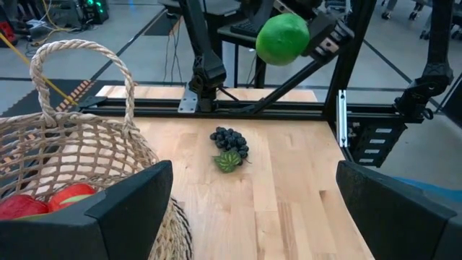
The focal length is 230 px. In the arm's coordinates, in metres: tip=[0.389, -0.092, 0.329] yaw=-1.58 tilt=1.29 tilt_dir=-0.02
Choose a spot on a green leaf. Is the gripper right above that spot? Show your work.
Green leaf: pixel (227, 161)
Where the gripper would land: below the picture
Gap right in the picture ≈ -0.014 m
Gap up in the picture ≈ 0.306 m
Picture right, in the arm's axes = (cos(yaw), sin(yaw)) = (cos(-1.58), sin(-1.58)) = (-0.009, -1.000)
Picture up, in the arm's axes = (-sin(yaw), cos(yaw)) = (1.000, -0.009)
Move = gap right × picture right + gap up × picture up = -0.014 × (-0.009, -1.000) + 0.306 × (1.000, -0.009) = (0.306, 0.011) m
Goal = tip + move = (0.389, -0.092) + (0.306, 0.011) = (0.695, -0.081) m
Distance to move = √(0.306² + 0.011²) = 0.306 m
Lined up (within 0.02 m)? 0.306 ≥ 0.02, so no
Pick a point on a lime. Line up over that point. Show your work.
Lime: pixel (283, 38)
Where the gripper would land: below the picture
Gap right in the picture ≈ 0.039 m
Gap up in the picture ≈ 0.167 m
Picture right, in the arm's axes = (cos(yaw), sin(yaw)) = (cos(-1.58), sin(-1.58)) = (-0.009, -1.000)
Picture up, in the arm's axes = (-sin(yaw), cos(yaw)) = (1.000, -0.009)
Move = gap right × picture right + gap up × picture up = 0.039 × (-0.009, -1.000) + 0.167 × (1.000, -0.009) = (0.167, -0.041) m
Goal = tip + move = (0.389, -0.092) + (0.167, -0.041) = (0.556, -0.133) m
Distance to move = √(0.167² + (-0.041)²) = 0.172 m
Lined up to begin with (within 0.02 m)? 0.172 ≥ 0.02, so no
